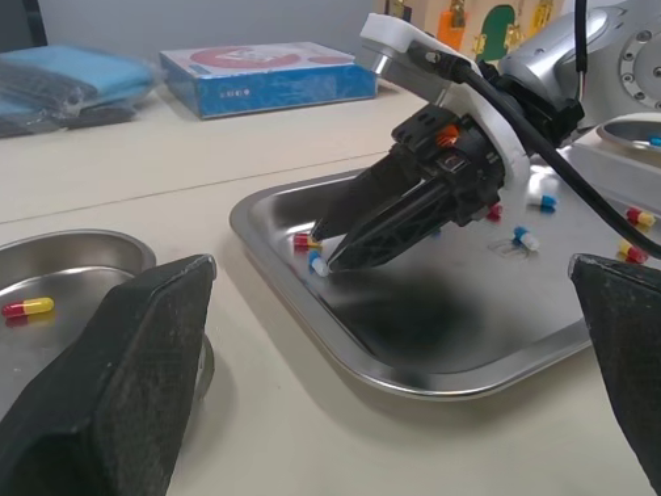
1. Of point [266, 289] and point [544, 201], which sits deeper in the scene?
The farther one is point [544, 201].
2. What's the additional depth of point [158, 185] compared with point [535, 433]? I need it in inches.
That's about 9.0 inches.
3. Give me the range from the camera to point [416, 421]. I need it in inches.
The camera is 7.8 inches from point [416, 421].
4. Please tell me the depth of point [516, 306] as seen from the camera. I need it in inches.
It's roughly 10.4 inches from the lens.
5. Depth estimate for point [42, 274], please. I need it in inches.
About 11.5 inches from the camera.
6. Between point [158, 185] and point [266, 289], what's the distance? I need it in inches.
Roughly 7.5 inches.
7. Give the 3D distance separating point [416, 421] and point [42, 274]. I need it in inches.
Roughly 8.6 inches.
